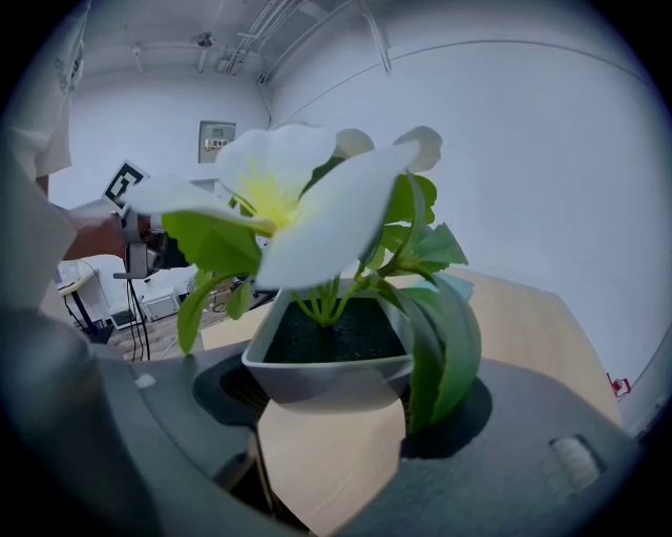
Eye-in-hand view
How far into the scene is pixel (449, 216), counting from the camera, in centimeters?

71.6 centimetres

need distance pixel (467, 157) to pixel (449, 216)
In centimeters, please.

31.9 centimetres

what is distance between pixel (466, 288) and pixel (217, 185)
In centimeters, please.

239.9 centimetres

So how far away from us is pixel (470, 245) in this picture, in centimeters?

67.3 centimetres

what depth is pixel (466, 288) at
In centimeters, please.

44.2 centimetres

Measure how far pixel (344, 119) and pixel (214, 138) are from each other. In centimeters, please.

156.4 centimetres

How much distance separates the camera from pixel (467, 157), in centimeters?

56.0 centimetres

